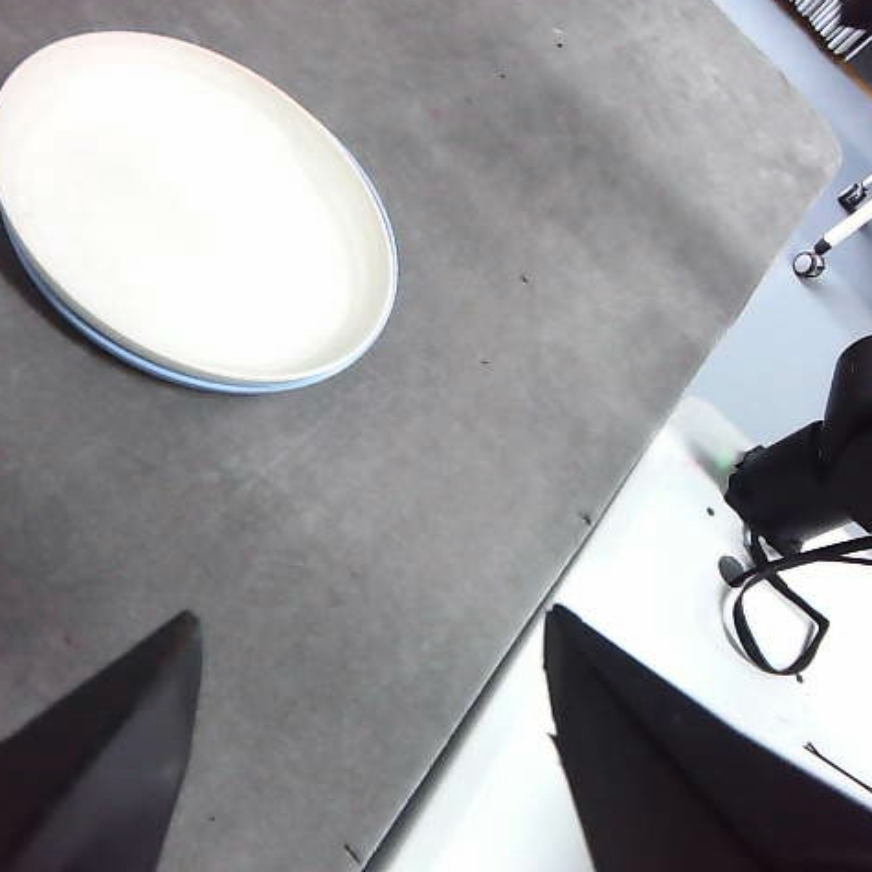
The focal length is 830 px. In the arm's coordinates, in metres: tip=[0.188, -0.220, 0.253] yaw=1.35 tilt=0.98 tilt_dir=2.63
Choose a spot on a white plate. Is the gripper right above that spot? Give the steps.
White plate: pixel (191, 215)
Spot straight below the gripper: (133, 832)
Error right in the picture ≈ -0.017 m (measured parallel to the ground, though from here the point appears right of the landing spot)
Error up in the picture ≈ 0.288 m
Picture right, in the arm's axes = (cos(yaw), sin(yaw)) = (cos(1.35), sin(1.35)) = (0.219, 0.976)
Picture up, in the arm's axes = (-sin(yaw), cos(yaw)) = (-0.976, 0.219)
Move = error right × picture right + error up × picture up = -0.017 × (0.219, 0.976) + 0.288 × (-0.976, 0.219) = (-0.285, 0.046) m
New position = tip + move = (0.188, -0.220) + (-0.285, 0.046) = (-0.097, -0.174) m
Length of the move = √((-0.285)² + 0.046²) = 0.289 m
Lined up (within 0.02 m)? 0.289 ≥ 0.02, so no
